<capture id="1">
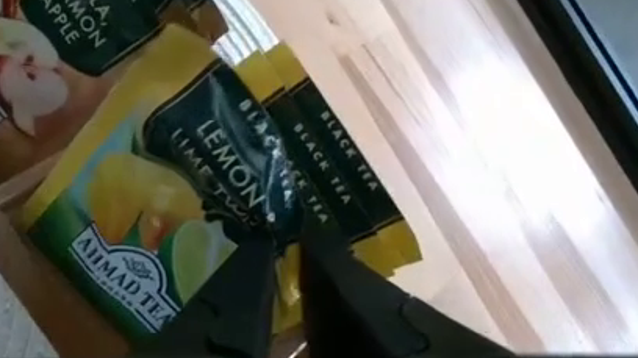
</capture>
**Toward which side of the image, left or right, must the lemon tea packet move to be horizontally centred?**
Right.

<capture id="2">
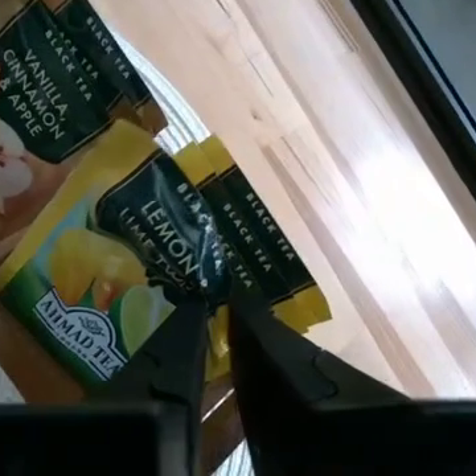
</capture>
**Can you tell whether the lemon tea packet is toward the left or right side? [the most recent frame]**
Left.

